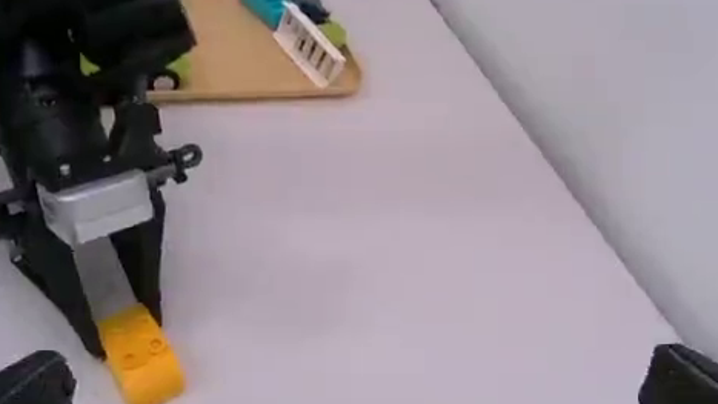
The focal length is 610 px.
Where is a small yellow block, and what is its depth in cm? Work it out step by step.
Position in the image: (142, 360)
Endpoints: (119, 313), (162, 403)
Size in the image = sqrt((162 - 119)**2 + (403 - 313)**2) = 100 px
Real size ~ 5.7 cm
Depth = focal length * real size / size in the image = 610 * 5.7 / 100 = 34.8 cm
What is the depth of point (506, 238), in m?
0.522
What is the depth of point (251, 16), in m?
0.648
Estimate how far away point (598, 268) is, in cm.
53.0
